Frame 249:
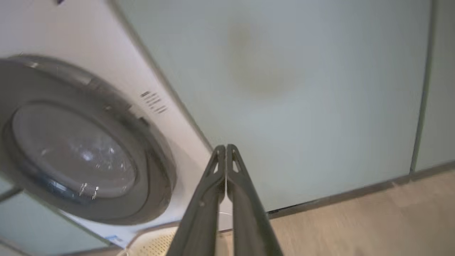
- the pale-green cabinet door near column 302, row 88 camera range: 31.1 cm
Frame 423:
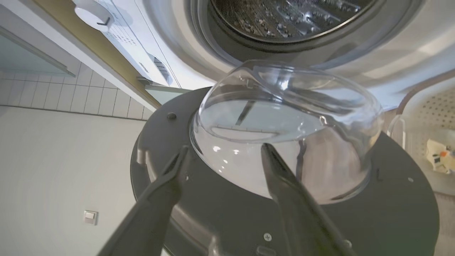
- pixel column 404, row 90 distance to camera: 35.0 cm
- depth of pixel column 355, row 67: 32.8 cm
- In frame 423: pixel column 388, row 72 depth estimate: 32.2 cm
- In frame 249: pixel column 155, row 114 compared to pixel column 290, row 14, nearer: pixel column 290, row 14
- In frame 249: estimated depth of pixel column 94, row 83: 28.2 cm
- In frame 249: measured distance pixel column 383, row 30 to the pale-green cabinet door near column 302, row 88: 15.1 cm
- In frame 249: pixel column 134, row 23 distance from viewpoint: 24.7 cm
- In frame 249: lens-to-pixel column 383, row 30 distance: 26.1 cm
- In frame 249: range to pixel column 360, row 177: 45.6 cm
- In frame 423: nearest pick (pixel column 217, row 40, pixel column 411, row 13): pixel column 411, row 13
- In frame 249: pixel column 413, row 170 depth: 45.1 cm
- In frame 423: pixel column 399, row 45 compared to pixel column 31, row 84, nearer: pixel column 399, row 45
